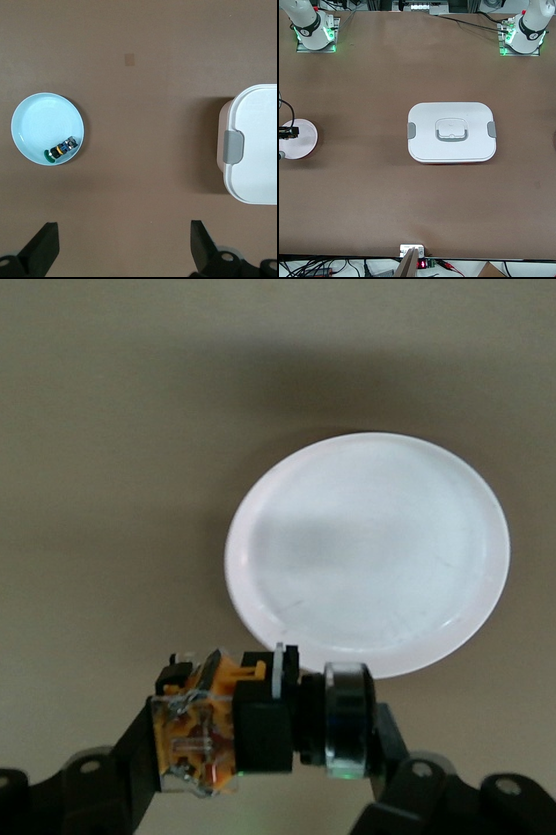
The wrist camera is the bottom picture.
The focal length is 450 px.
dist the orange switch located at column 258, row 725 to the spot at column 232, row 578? Roughly 18 cm
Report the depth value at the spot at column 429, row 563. Roughly 30 cm
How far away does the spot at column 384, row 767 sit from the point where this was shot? Roughly 12 cm
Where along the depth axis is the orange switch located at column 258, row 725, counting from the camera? Roughly 13 cm
